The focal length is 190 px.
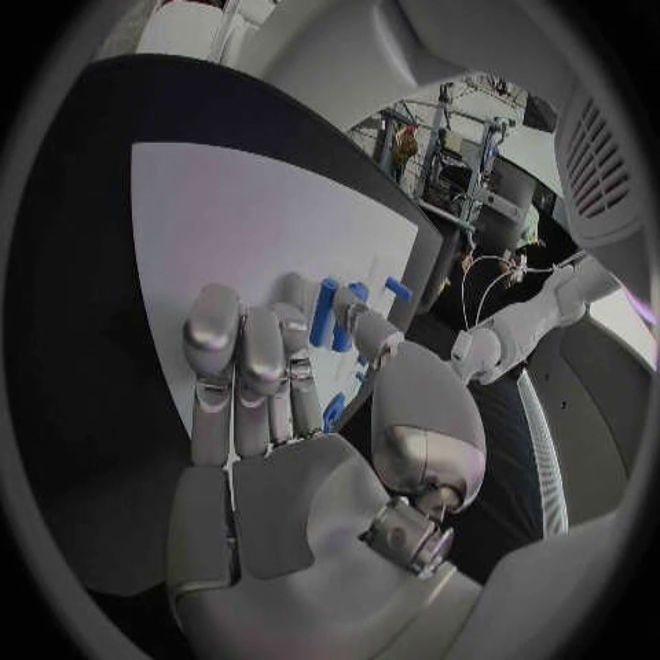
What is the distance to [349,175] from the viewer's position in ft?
0.443

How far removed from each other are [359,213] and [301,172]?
0.078m

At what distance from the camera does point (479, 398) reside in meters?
1.449

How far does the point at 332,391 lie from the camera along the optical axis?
32.3 cm

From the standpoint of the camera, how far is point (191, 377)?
107 millimetres

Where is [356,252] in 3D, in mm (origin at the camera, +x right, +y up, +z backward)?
(34, 66, -189)

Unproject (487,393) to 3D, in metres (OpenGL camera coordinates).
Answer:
(1.763, -0.564, -1.498)

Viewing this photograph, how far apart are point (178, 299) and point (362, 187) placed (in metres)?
0.165

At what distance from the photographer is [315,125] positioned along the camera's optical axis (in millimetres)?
93

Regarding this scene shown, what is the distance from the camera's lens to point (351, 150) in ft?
0.405

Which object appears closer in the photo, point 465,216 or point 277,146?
point 277,146

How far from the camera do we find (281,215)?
0.108 meters

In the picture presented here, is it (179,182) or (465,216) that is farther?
(465,216)

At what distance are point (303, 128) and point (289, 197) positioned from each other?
0.125ft

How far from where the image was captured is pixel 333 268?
0.561 ft

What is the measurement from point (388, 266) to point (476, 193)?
1.164m

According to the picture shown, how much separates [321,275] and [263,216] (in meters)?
0.074

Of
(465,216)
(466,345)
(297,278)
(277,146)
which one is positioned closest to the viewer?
(277,146)

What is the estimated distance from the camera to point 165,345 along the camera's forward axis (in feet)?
0.274

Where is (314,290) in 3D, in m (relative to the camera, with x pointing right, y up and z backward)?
(-0.010, 0.028, -0.164)

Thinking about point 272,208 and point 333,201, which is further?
point 333,201

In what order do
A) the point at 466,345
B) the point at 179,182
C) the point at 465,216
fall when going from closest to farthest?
the point at 179,182 → the point at 466,345 → the point at 465,216

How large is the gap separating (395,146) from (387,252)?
1452 mm
